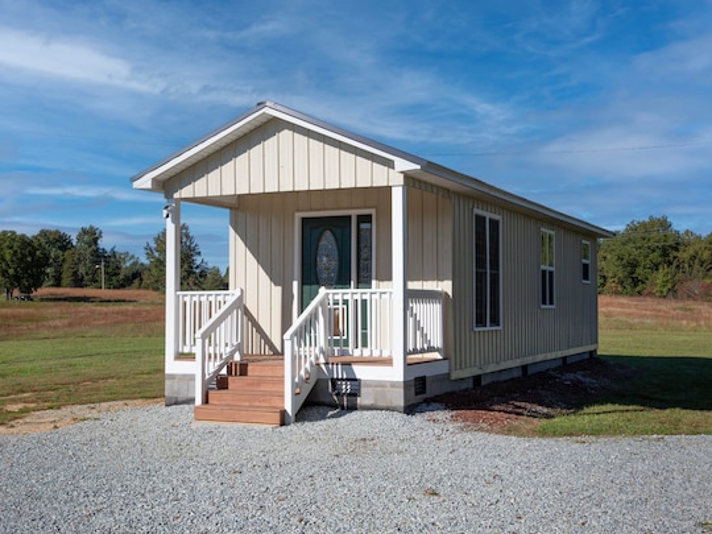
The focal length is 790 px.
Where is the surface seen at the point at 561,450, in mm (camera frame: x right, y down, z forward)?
(1975, 1767, 7639)

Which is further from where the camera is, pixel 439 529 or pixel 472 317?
pixel 472 317

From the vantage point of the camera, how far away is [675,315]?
38.0 meters

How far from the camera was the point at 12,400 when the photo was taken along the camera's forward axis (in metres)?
12.5

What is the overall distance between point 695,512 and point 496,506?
1.37m

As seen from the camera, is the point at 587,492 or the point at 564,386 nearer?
the point at 587,492

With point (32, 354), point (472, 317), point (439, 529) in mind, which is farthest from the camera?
point (32, 354)

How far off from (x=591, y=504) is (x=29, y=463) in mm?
4875

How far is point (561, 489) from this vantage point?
19.8 feet

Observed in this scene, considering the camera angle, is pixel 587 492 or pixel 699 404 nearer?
pixel 587 492

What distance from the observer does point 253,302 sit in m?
11.6

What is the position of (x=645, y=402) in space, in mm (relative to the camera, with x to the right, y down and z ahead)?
(4587, 2154, 12603)

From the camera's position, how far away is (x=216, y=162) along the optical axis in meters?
10.1

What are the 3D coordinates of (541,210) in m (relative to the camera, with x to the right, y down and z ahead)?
(3.17, -0.97, 13.60)

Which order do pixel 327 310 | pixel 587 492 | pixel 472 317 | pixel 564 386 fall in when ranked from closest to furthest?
pixel 587 492, pixel 327 310, pixel 472 317, pixel 564 386

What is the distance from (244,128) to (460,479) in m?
5.38

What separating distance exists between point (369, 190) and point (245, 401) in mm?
3708

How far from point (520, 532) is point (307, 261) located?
6.93 metres

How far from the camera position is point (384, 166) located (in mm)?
9258

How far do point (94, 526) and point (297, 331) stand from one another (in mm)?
4006

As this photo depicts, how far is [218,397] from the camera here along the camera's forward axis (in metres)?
9.21

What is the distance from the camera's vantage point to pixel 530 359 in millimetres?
13785

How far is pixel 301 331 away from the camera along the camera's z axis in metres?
9.12
